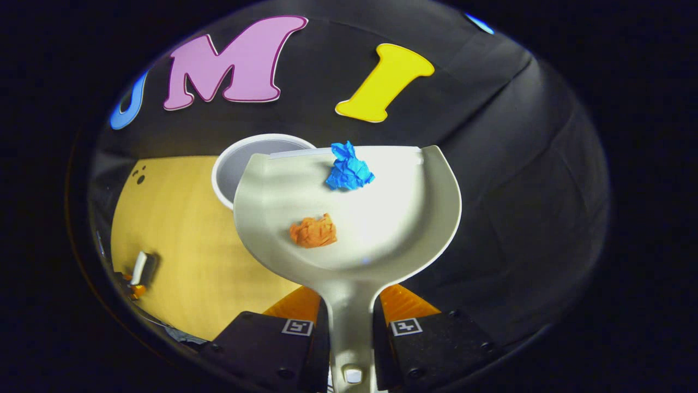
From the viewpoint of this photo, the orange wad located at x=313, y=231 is 0.156 metres away.
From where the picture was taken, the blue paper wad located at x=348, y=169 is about 0.168 metres away.
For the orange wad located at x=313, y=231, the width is 0.045 metres.
